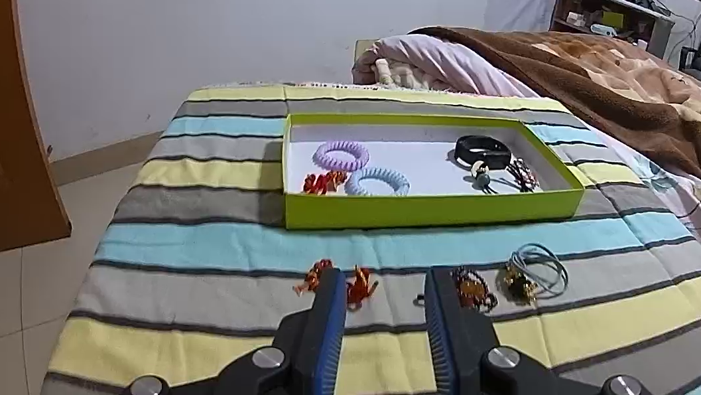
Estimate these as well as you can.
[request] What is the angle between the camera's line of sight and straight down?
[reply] 54 deg
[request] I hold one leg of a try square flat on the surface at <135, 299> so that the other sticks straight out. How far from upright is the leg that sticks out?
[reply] 0 deg
